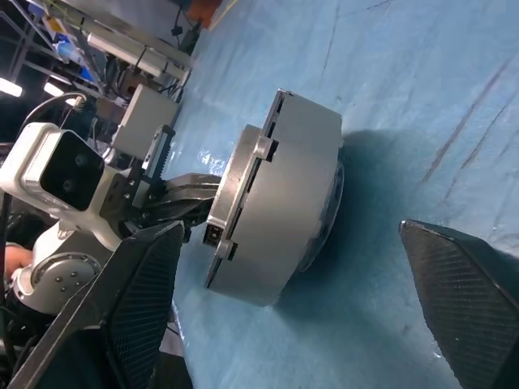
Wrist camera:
From the viewpoint of this photo, the motor housing is 0.12 meters away.
Judging from the image, the motor housing is about 0.09 meters long.
